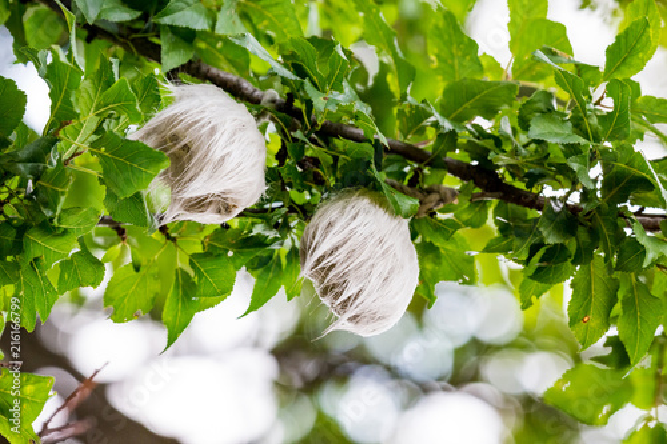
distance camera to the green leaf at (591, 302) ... 49 cm.
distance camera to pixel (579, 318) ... 49 cm.
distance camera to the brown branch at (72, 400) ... 55 cm.
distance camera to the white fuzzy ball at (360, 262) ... 45 cm.
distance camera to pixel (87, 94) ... 41 cm.
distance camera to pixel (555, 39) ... 54 cm.
